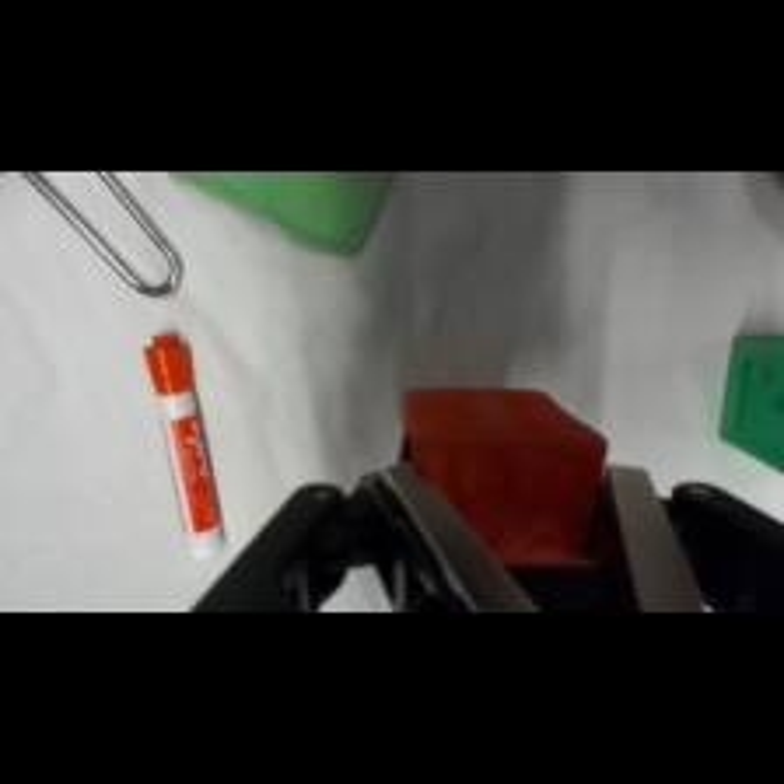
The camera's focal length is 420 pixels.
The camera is 8.4 inches above the tabletop.
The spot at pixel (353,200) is 0.6 inches above the tabletop.
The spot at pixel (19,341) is 0.0 inches above the tabletop.
